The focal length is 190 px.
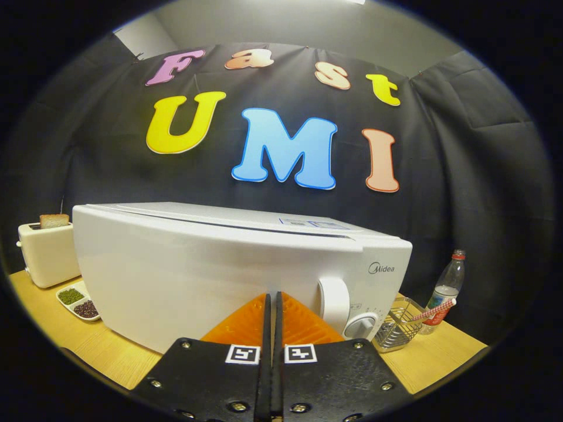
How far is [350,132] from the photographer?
643 mm

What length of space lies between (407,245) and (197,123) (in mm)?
726

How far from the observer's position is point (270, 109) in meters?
0.611

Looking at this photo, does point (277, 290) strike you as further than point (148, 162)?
No

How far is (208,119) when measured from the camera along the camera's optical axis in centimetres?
58.9

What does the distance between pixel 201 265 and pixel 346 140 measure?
2.236ft

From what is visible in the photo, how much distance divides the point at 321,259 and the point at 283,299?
0.142ft

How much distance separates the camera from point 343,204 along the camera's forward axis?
0.616m

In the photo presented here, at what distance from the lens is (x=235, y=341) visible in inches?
2.87

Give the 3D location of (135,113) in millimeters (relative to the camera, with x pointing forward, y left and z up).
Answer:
(552, 635, 505)

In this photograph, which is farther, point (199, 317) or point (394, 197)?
point (394, 197)

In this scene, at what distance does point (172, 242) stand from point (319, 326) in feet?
0.396

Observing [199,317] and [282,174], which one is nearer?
[199,317]

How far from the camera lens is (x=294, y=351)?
6.0 cm

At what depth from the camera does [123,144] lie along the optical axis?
540 mm

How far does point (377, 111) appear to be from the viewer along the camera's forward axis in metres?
0.675

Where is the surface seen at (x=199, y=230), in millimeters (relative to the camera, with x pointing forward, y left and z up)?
(131, 60, -16)

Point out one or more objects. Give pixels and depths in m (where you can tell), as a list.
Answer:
- toaster (47, 253)
- wire basket (397, 331)
- microwave (201, 275): 0.128 m
- two-part dish (78, 302)
